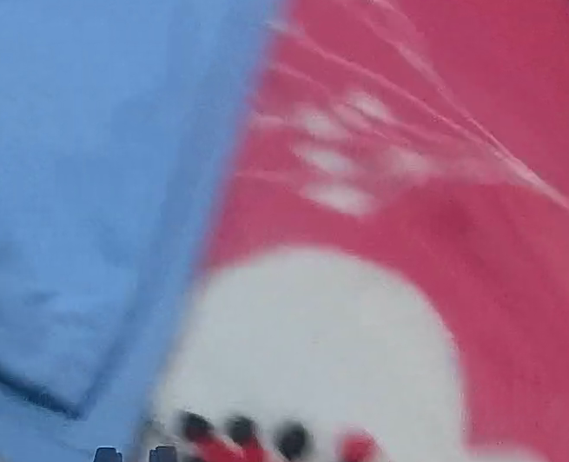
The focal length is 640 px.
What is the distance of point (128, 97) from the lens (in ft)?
0.847

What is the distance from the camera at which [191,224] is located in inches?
8.86

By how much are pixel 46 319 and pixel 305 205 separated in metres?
0.102

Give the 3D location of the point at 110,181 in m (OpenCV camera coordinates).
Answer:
(-0.064, -0.019, 0.234)

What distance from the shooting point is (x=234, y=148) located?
248mm

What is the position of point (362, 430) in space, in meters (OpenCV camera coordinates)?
(0.026, 0.061, 0.197)

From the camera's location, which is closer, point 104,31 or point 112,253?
point 112,253

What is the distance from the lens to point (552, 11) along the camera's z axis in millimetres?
332

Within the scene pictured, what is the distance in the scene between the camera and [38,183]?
0.232 m

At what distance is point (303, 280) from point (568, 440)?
11.0 cm

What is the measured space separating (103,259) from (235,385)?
0.206ft

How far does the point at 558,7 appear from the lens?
33.5cm

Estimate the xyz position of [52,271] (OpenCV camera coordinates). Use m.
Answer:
(-0.079, 0.013, 0.212)

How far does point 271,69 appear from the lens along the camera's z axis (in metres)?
0.277

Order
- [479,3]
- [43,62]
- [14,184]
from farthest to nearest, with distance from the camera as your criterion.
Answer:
[479,3]
[43,62]
[14,184]

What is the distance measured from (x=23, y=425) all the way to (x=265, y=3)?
216 mm

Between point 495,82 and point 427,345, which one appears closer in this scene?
point 427,345

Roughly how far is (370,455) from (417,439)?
0.017 m

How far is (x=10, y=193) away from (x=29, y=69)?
6.9 cm

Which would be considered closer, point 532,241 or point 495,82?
point 532,241

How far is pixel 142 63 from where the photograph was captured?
0.270 m

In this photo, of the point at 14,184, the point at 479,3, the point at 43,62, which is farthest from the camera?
the point at 479,3

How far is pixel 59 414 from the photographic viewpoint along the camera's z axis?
0.609 feet
